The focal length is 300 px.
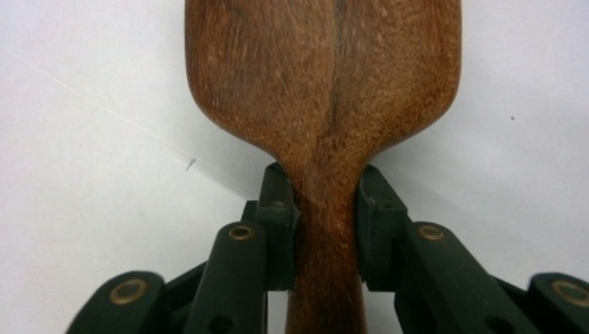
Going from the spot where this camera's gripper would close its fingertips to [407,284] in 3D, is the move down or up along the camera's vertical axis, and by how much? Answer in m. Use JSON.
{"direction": "down", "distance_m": 0.018}

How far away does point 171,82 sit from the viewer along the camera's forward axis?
0.408 feet

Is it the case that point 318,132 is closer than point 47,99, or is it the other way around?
point 318,132

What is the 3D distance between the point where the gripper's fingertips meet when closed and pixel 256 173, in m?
0.03

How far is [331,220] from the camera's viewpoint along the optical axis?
7.3 cm

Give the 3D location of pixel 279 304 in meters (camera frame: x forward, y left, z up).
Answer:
(0.097, 0.004, -0.044)

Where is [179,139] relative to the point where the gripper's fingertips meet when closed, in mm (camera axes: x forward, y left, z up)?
(9, 55, 19)

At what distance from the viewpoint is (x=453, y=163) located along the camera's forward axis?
0.12 m

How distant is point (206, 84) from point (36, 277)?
0.364ft

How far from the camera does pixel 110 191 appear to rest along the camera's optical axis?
0.12 meters

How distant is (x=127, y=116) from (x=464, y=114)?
0.444 feet

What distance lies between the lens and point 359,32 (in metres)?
0.07

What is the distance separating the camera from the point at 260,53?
68 millimetres

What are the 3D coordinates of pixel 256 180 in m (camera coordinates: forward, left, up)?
(0.117, 0.014, -0.005)

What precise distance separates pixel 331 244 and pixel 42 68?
142 mm

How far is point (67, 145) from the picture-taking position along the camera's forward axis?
123 millimetres

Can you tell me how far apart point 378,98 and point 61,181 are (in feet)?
0.41

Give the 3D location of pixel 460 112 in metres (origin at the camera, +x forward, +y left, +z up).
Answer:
(0.117, -0.065, 0.022)

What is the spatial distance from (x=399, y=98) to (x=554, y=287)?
47 millimetres

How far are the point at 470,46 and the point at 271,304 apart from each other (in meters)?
0.12

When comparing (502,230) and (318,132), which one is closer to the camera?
(318,132)

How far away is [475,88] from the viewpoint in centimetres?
11.8

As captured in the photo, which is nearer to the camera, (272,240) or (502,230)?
(272,240)

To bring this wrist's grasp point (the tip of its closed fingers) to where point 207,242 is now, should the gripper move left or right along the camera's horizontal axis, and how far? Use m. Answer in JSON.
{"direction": "left", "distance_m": 0.042}

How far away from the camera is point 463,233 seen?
0.11 metres
